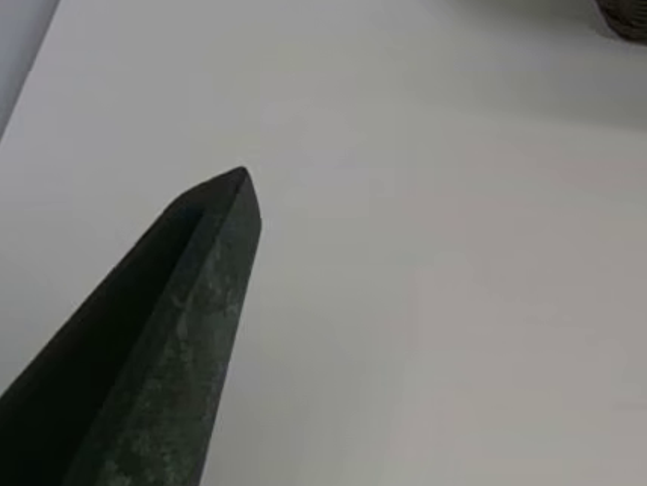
Need to know how much deeper the surface at (203, 64) is than the surface at (159, 336). Use inches. A rough figure will do.

15 inches

Estimate depth: the surface at (393, 244). Use inches. A rough figure will do.

16 inches

Less than 12 inches from the camera: is that where the surface at (617, 168) is?

no

please estimate depth for the surface at (547, 194)
Use inches. A rough figure will do.

16 inches

Along the viewing direction, how far away is the surface at (532, 115) (inches)? A rough figure will do.

17 inches

From the camera, how far is the surface at (316, 383) (inches)? A rough figure will do.

15 inches

The surface at (532, 115) from the surface at (316, 383), distance (inches)? A rough figure will do.

6 inches

